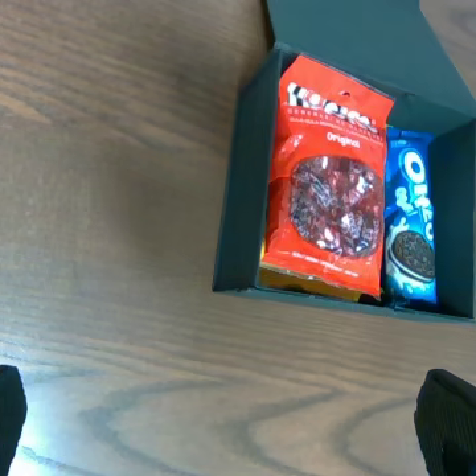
distance, fingertips to the container located at (238, 192):
0.263 m.
